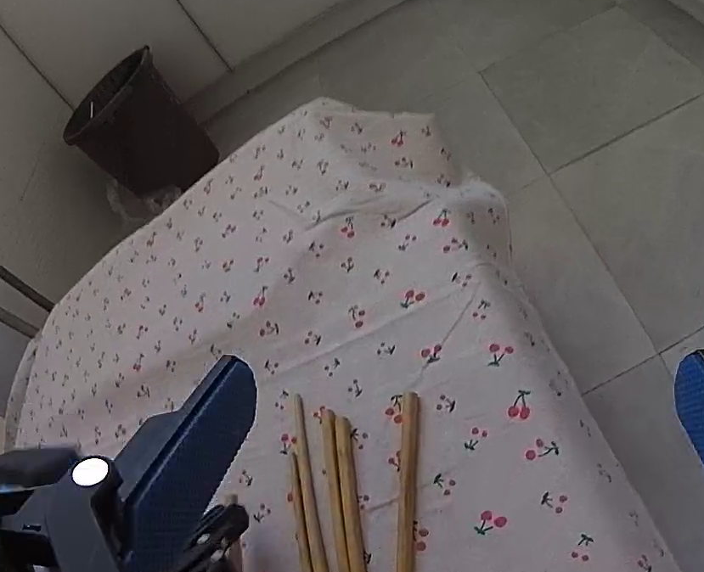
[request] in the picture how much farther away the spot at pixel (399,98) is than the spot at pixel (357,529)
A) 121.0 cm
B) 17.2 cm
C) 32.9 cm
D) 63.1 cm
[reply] D)
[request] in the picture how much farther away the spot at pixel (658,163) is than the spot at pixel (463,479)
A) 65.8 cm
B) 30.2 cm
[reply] B)
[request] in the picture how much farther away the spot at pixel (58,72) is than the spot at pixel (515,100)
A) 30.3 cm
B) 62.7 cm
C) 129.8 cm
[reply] A)
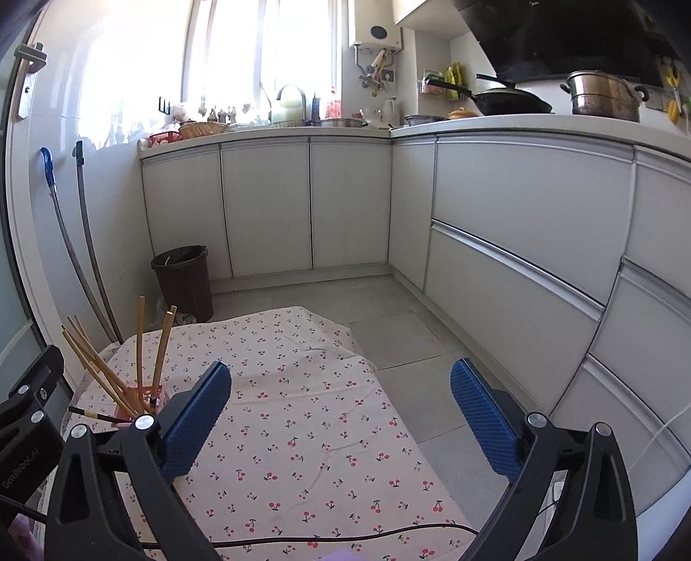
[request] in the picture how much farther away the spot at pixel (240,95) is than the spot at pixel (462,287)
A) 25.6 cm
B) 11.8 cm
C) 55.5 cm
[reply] C)
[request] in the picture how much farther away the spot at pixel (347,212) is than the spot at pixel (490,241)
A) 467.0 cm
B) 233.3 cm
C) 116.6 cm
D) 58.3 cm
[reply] D)
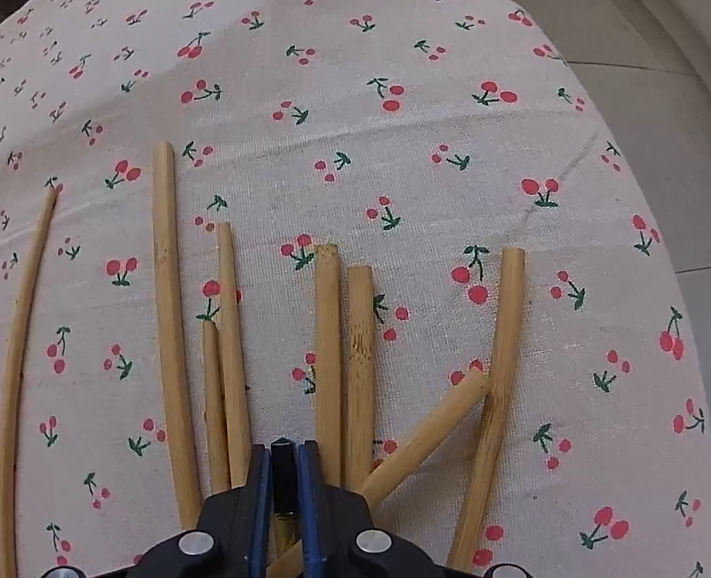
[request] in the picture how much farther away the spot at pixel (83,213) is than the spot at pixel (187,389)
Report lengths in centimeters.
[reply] 2.6 cm
